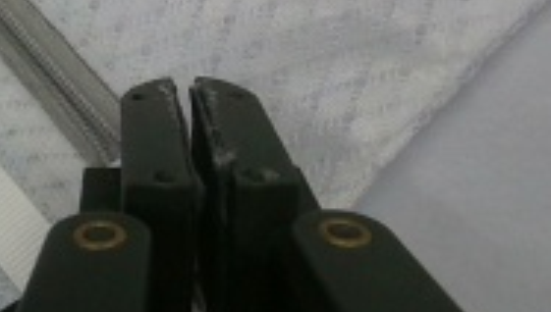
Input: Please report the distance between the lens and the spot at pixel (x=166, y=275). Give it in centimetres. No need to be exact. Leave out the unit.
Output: 8
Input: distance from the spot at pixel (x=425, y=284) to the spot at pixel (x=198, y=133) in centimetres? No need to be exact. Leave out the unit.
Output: 4
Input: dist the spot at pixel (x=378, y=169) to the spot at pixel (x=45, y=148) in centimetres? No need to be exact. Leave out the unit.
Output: 6
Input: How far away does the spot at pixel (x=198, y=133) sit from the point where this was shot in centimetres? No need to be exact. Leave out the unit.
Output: 9
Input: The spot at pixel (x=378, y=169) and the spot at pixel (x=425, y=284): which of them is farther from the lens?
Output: spot at pixel (x=378, y=169)
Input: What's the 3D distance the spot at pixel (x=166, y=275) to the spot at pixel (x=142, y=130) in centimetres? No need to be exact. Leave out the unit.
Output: 2
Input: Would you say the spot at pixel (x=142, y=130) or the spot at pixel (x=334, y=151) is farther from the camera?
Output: spot at pixel (x=334, y=151)
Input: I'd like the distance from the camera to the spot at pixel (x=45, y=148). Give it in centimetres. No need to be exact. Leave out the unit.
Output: 10
